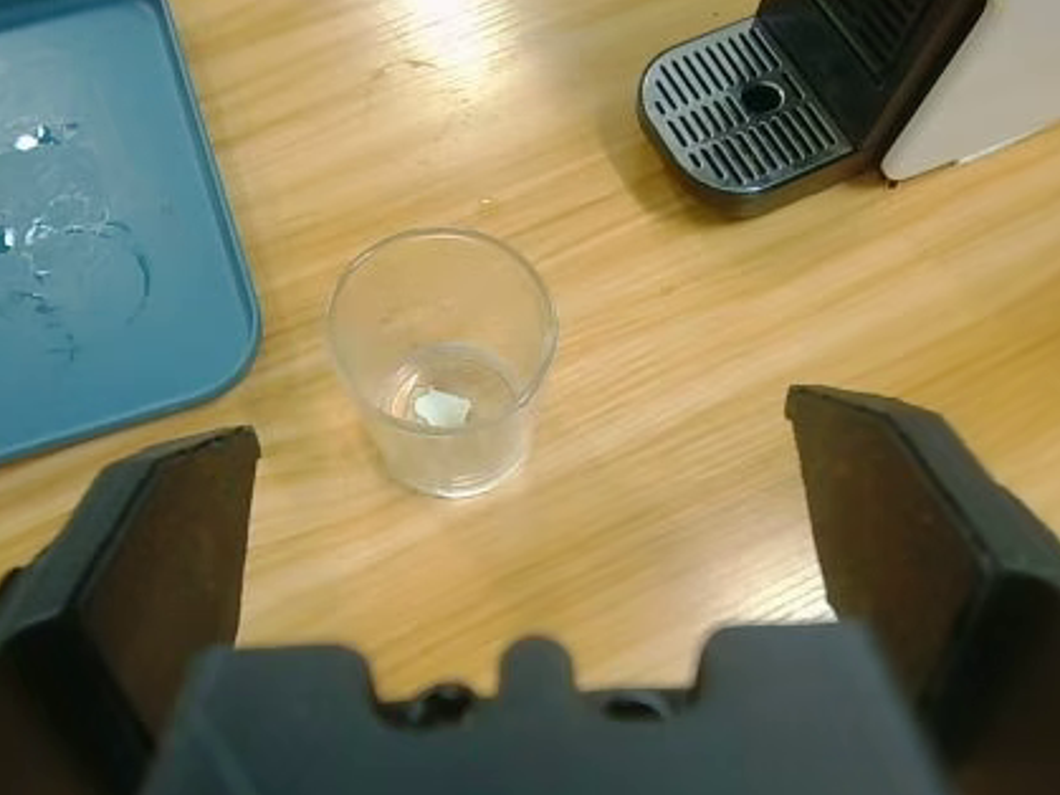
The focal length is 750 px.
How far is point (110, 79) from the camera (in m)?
0.35
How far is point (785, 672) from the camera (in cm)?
5.5
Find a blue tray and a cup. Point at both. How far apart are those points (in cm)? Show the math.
Blue tray: at (34, 279), depth ≈ 31.9 cm
Cup: at (443, 330), depth ≈ 32.2 cm
Offset in the image plane ≈ 17.6 cm
Depth offset = 32.2 − 31.9 = 0.3 cm
Total distance = √(offset in the image plane² + depth offset²) = √(17.6² + 0.3²) = 17.6 cm
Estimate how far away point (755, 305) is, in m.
0.33
